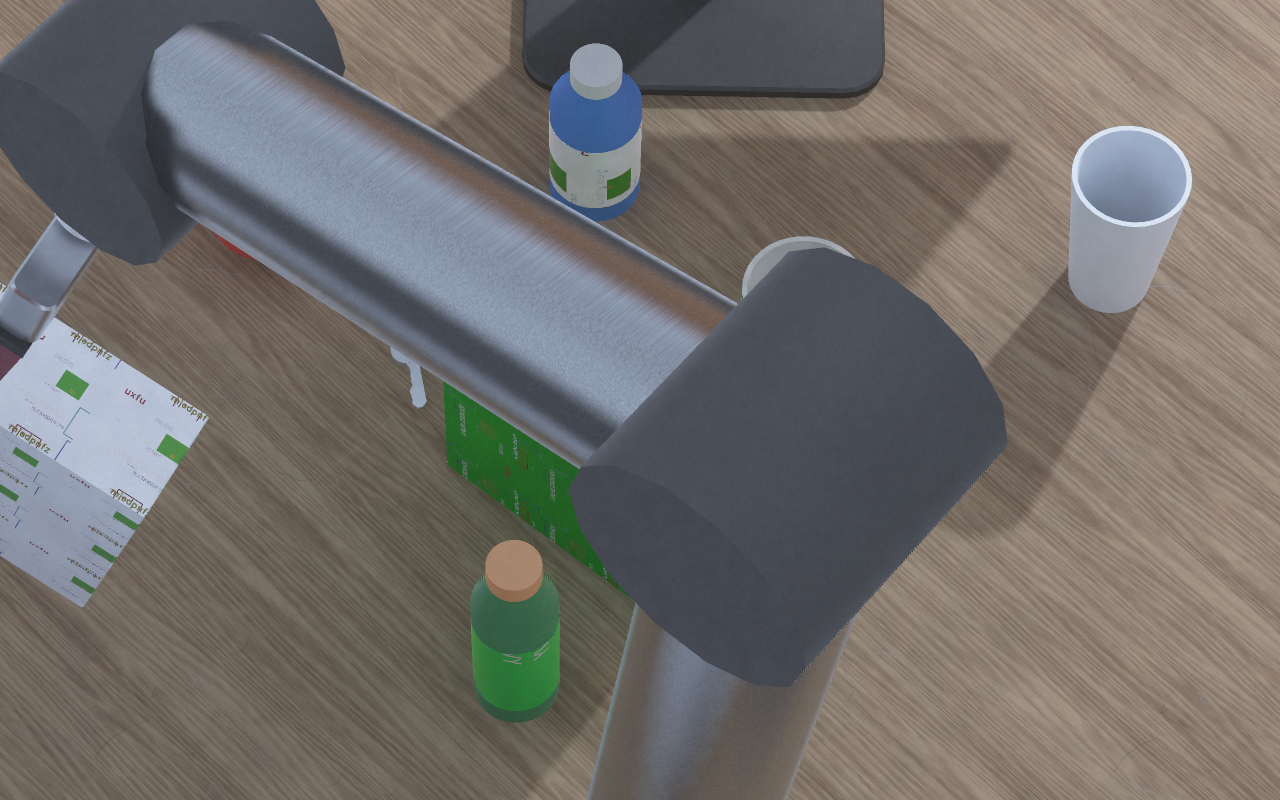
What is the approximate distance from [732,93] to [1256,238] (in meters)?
0.325

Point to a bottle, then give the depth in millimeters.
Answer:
(595, 135), 2293 millimeters

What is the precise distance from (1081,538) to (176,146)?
30.31 inches

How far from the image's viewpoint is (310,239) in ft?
5.243

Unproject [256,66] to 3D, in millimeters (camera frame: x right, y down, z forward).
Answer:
(-160, -139, 1664)

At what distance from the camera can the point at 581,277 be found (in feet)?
4.903

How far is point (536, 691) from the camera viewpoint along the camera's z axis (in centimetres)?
218.0

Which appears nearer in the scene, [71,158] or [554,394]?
[554,394]

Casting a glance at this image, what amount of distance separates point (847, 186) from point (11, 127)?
75.9 centimetres

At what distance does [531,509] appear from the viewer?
7.382 feet

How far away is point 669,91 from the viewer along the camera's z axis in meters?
2.410

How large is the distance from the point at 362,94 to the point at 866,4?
33.07 inches

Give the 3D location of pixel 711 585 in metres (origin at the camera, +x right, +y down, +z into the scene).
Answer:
(0.025, 0.066, 1.411)

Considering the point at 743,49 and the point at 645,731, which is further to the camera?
the point at 743,49

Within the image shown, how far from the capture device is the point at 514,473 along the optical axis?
7.314ft

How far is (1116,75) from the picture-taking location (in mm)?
2429

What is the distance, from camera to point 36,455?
1.941 m

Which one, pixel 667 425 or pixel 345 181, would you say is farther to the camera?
pixel 345 181
